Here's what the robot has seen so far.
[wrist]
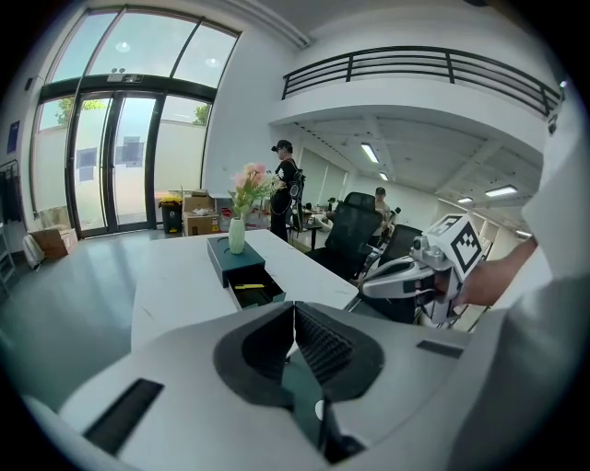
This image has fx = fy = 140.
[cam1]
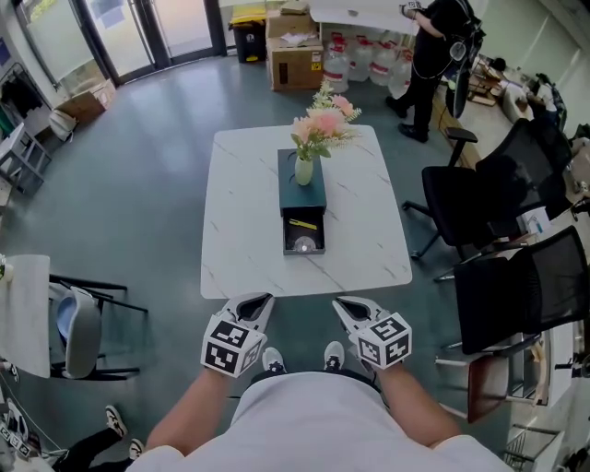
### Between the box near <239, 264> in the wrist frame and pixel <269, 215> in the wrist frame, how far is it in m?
2.42m

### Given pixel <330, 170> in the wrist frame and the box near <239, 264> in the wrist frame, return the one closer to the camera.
the box near <239, 264> in the wrist frame

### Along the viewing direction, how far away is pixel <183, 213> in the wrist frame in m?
1.86m

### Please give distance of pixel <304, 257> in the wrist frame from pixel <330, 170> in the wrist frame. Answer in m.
4.54m

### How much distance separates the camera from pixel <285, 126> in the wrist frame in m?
2.91m

